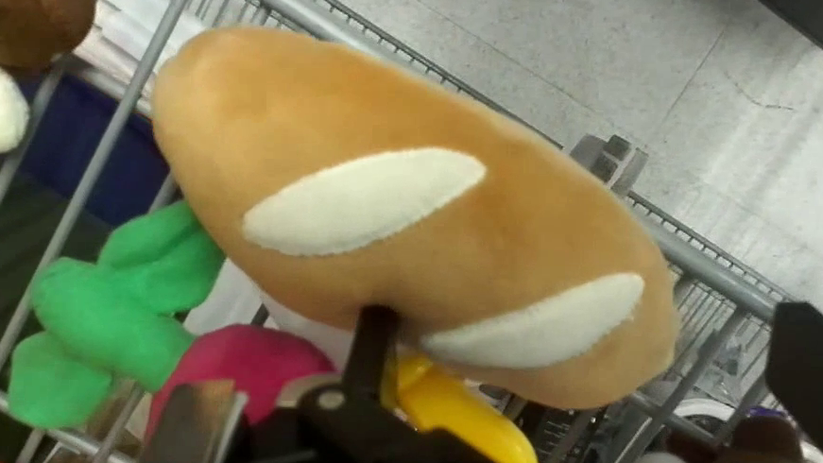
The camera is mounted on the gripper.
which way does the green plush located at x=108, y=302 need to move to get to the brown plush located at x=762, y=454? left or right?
right
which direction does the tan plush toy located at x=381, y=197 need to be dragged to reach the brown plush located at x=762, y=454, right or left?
right
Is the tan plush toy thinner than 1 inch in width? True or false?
false
